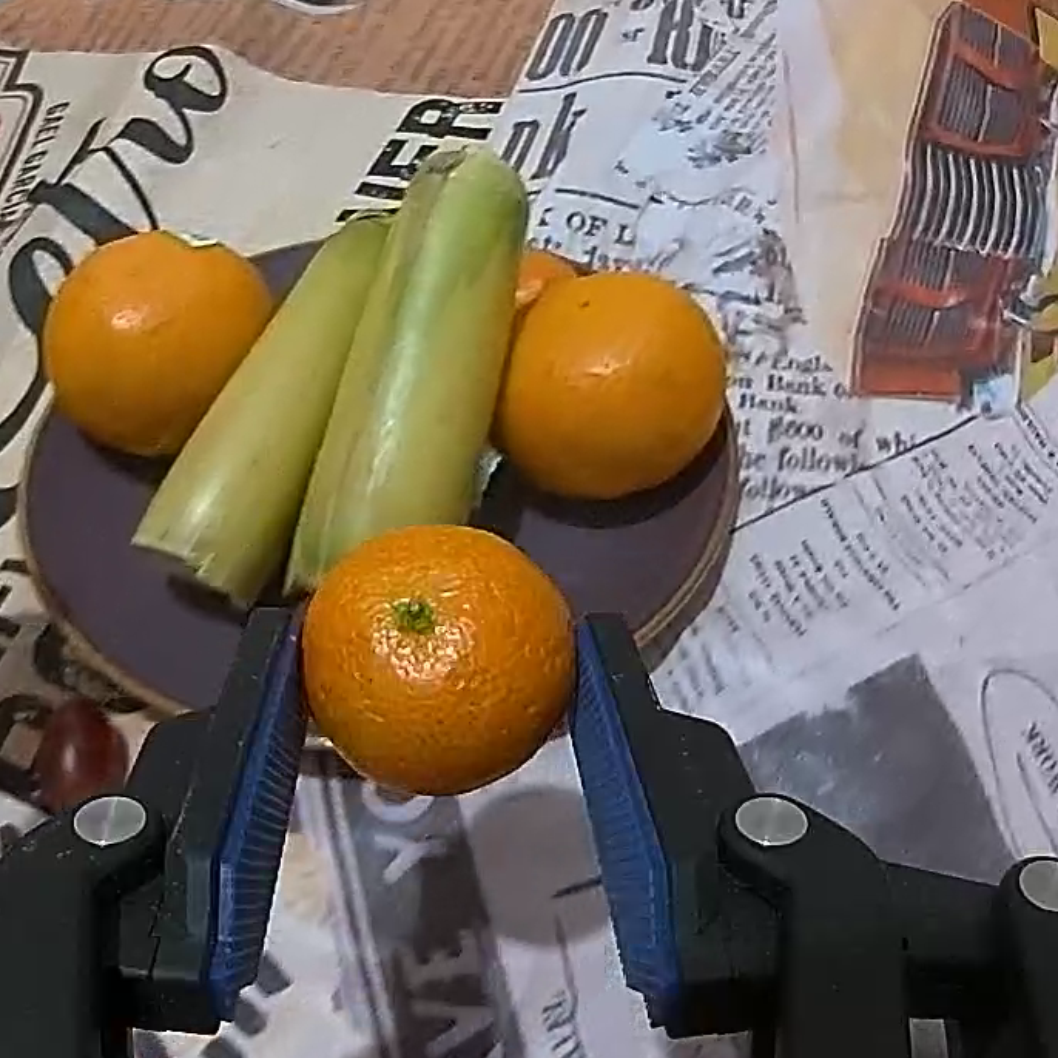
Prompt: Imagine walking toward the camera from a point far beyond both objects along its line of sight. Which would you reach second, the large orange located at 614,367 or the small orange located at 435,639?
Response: The small orange

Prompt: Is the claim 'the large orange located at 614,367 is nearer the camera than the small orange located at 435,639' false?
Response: Yes

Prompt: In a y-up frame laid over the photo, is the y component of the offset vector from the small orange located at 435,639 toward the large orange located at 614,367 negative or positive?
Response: Positive

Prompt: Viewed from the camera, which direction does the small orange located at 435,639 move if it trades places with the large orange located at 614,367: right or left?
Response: Right

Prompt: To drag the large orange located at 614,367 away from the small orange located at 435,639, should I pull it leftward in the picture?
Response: No

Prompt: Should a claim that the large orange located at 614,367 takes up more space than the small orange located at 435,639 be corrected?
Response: No

